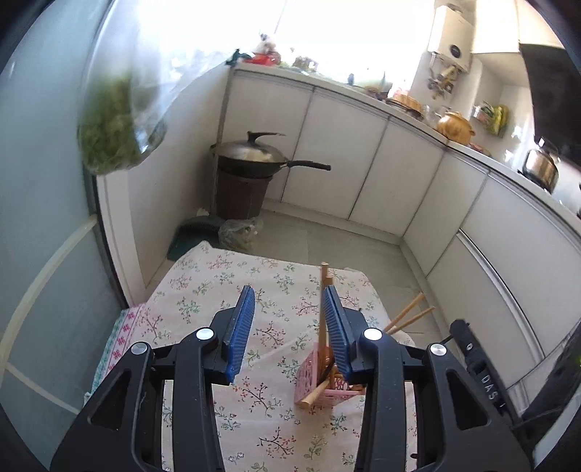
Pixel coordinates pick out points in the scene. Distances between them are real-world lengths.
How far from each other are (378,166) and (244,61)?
906 millimetres

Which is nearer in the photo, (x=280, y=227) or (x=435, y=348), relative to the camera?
(x=435, y=348)

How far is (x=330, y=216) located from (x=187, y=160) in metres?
0.848

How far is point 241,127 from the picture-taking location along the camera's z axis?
3.328ft

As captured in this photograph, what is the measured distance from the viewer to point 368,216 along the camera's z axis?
4.203 ft

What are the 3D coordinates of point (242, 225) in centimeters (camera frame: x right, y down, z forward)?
(-17.7, -4.4, 81.6)

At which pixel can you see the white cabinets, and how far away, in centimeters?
[345,145], 105.1 centimeters

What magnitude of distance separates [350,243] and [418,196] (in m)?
0.516

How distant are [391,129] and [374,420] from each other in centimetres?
122.5

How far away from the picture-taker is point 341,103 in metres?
0.932

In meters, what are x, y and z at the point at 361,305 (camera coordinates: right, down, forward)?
(0.170, 0.163, 0.502)

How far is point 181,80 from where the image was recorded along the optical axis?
14.4 centimetres

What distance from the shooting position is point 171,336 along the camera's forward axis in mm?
324

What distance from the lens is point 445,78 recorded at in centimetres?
106.4

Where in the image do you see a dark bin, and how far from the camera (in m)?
(240, 196), 0.937 m

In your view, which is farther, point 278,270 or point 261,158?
point 261,158

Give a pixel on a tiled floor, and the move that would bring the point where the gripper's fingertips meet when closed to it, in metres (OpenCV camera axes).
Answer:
(327,240), offset (0.206, -0.018, 1.105)

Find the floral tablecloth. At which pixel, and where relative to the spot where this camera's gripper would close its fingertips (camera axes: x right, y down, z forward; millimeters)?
[218,283], offset (-150, 62, 313)

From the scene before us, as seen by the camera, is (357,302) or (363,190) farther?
(363,190)

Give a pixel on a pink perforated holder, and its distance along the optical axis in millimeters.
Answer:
[307,376], 276 millimeters

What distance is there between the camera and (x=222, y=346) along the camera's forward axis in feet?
0.241

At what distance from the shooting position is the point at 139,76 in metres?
0.110
